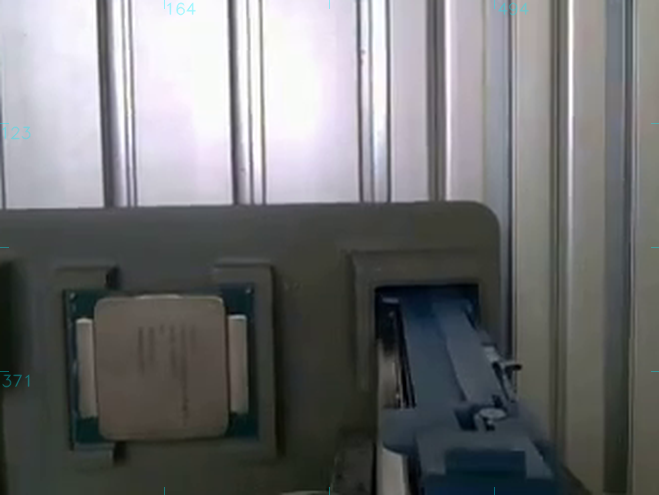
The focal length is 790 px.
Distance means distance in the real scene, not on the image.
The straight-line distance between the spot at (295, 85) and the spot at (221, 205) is 4 cm.
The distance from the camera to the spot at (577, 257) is 26 cm.
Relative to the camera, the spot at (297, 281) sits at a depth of 24 cm.
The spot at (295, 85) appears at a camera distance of 25 cm.
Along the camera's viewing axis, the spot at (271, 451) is 25 cm out.
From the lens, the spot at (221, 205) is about 24 cm away.
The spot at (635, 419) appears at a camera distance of 26 cm.
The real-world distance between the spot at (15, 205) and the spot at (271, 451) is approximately 11 cm.
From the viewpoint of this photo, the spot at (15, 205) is 25 cm away.
